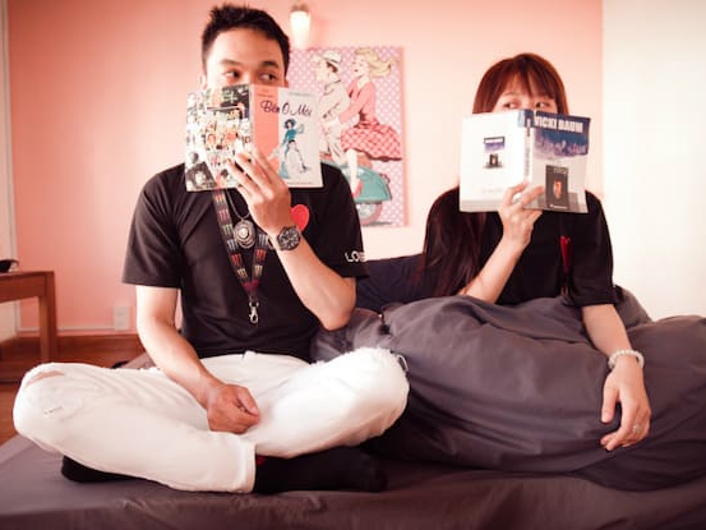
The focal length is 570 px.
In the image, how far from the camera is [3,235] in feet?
9.96

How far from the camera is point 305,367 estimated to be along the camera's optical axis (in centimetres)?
110

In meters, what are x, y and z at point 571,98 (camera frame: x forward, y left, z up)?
(3.20, -1.22, 0.93)

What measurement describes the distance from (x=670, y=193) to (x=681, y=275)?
345 millimetres

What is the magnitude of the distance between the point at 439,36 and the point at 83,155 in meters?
2.06

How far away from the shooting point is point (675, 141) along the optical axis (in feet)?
7.52

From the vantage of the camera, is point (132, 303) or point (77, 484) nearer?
point (77, 484)

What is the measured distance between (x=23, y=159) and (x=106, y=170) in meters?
0.44

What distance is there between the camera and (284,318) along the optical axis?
1170 mm

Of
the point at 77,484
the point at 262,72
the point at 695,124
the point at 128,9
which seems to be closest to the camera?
the point at 77,484

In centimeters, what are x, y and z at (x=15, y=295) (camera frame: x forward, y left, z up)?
(230, 134, -12)

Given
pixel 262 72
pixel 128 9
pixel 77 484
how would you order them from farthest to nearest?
1. pixel 128 9
2. pixel 262 72
3. pixel 77 484

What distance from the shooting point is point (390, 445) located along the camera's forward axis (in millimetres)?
1067

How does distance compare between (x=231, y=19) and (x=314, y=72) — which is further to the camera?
(x=314, y=72)

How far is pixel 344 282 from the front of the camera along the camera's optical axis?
115cm

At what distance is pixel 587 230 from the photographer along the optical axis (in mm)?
1222

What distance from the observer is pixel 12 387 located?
2364mm

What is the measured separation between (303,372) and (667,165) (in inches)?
79.5

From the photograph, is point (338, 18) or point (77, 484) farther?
point (338, 18)

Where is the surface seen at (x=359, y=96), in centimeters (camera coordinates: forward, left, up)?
(315, -3, 92)

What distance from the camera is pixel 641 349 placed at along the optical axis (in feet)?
3.48

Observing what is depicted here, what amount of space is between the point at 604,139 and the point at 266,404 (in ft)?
9.22

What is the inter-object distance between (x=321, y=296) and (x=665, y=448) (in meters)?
0.65
